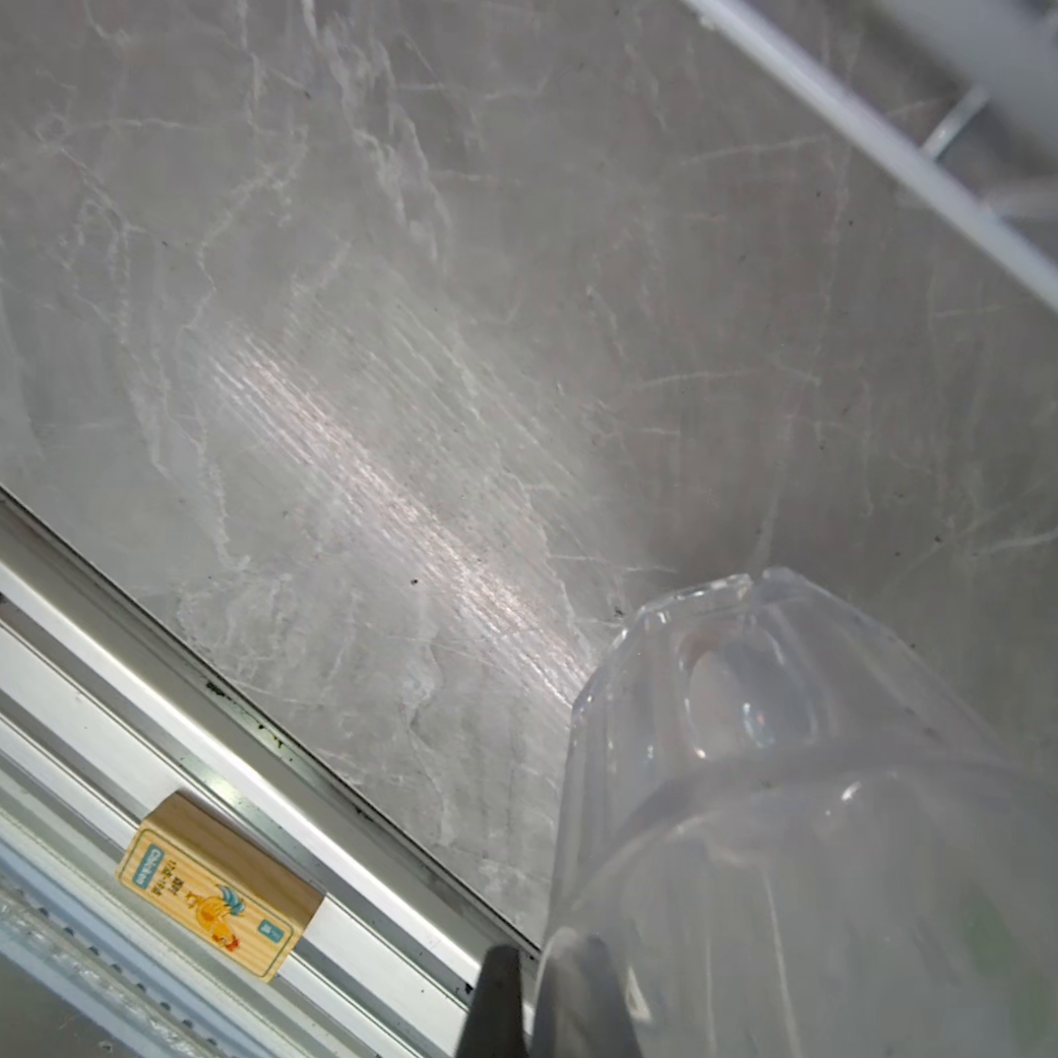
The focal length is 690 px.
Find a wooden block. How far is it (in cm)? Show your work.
Pixel: (198, 870)
Edge pixels: (140, 830), (298, 940)
Span in the image = sqrt((298 - 140)^2 + (940 - 830)^2) = 193 px
True span: about 5.8 cm
Depth = focal length * true span / span in the image = 690 * 5.8 / 193 = 20.7 cm
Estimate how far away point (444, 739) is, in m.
0.202
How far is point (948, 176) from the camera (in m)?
0.145
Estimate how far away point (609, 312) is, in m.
0.162
